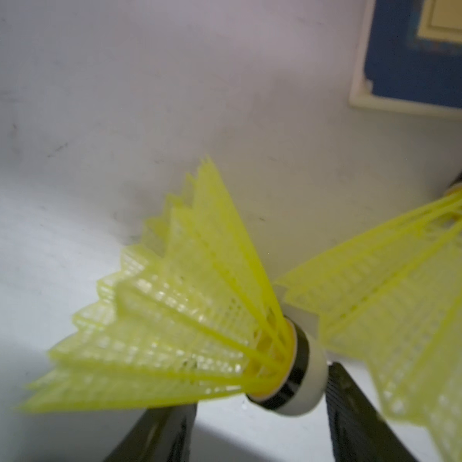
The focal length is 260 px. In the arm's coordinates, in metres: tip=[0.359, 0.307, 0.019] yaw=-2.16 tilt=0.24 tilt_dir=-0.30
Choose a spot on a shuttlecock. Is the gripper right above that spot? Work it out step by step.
Shuttlecock: pixel (203, 355)
Spot straight below the gripper: (257, 356)
Error right in the picture: about -0.013 m
Error up in the picture: about 0.024 m
Picture right, in the arm's axes = (cos(yaw), sin(yaw)) = (cos(-2.16), sin(-2.16)) = (-0.556, -0.831)
Picture up, in the arm's axes = (-sin(yaw), cos(yaw)) = (0.831, -0.556)
Move = error right * picture right + error up * picture up = -0.013 * (-0.556, -0.831) + 0.024 * (0.831, -0.556) = (0.027, -0.003) m
Target = tip + move = (0.359, 0.307) + (0.027, -0.003) = (0.386, 0.304) m
Distance to move = sqrt(0.027^2 + (-0.003)^2) = 0.027 m
Lined up (within 0.02 m)? 0.027 >= 0.02, so no
